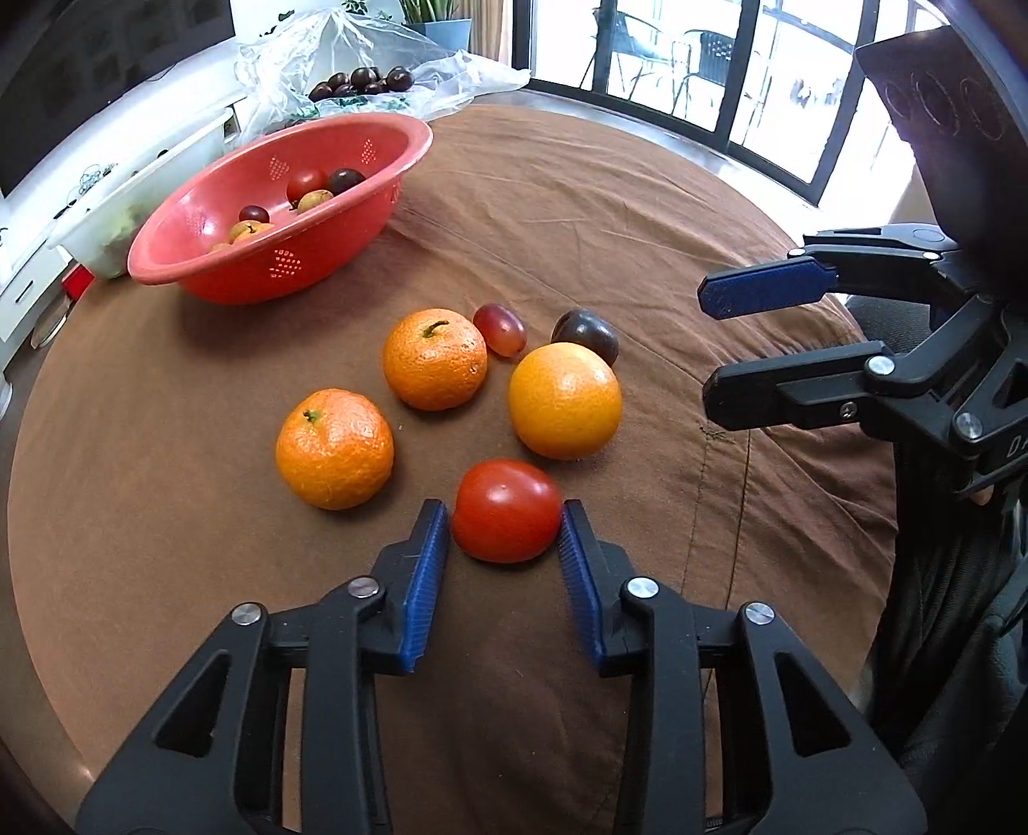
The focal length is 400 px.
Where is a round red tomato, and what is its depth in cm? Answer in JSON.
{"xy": [506, 511], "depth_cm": 10.5}
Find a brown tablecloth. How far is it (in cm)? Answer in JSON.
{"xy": [643, 212], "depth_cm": 23.2}
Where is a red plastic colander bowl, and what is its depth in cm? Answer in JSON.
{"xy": [283, 206], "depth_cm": 23.7}
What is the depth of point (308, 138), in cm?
21.8
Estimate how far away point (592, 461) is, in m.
0.14
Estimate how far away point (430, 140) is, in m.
0.17
